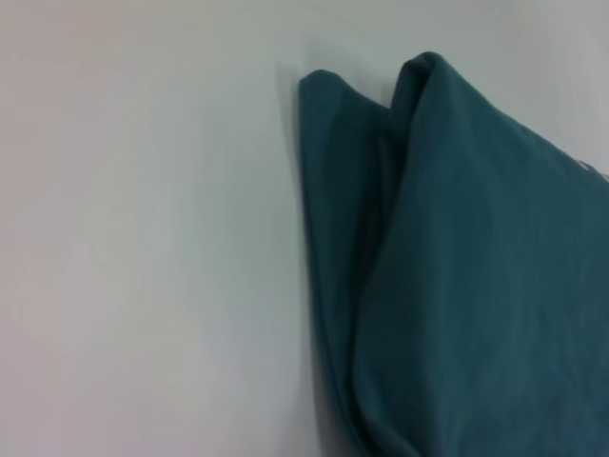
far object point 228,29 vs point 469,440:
Point 228,29
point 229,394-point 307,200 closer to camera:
Point 229,394
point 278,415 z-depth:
7.9 inches
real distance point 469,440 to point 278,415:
3.1 inches
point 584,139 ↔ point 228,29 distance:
12.3 inches
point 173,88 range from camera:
9.6 inches
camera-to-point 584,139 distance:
18.1 inches
